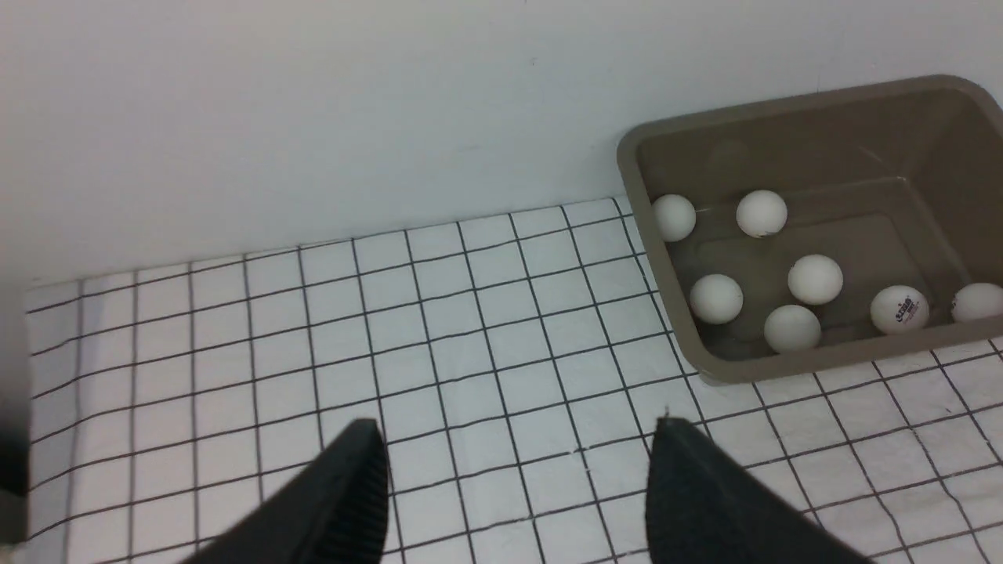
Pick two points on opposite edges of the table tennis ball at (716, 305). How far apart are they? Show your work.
Physical size ≈ 4.0 cm
Endpoints: (716, 274), (716, 323)
Size in the image = 323 − 274 = 49 px
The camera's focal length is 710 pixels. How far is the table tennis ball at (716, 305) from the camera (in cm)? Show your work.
Distance = focal length × physical size / size in the image = 710 × 4.0 / 49 = 58.0 cm
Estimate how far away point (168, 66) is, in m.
0.47
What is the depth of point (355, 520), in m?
0.10
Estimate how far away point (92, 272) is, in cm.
63.9
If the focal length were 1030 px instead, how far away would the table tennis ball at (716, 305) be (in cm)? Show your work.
Distance = focal length × physical size / size in the image = 1030 × 4.0 / 49 = 84.1 cm
